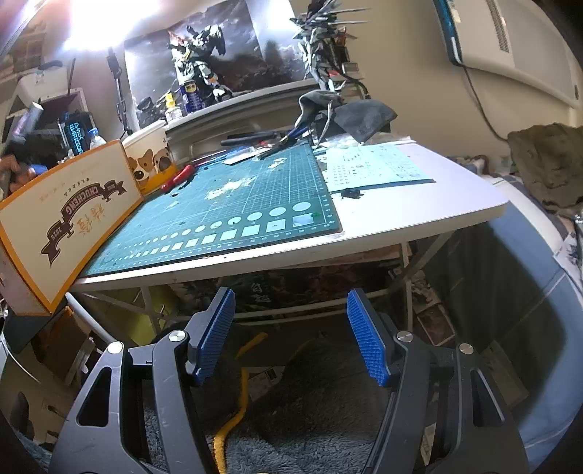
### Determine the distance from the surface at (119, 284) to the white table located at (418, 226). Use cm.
28.5 cm

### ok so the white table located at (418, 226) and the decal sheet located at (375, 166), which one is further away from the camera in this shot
the decal sheet

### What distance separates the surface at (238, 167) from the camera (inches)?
15.6 in

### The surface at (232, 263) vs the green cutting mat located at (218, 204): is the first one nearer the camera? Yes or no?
yes

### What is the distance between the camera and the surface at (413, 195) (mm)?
177 mm

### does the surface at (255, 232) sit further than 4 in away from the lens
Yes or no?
yes

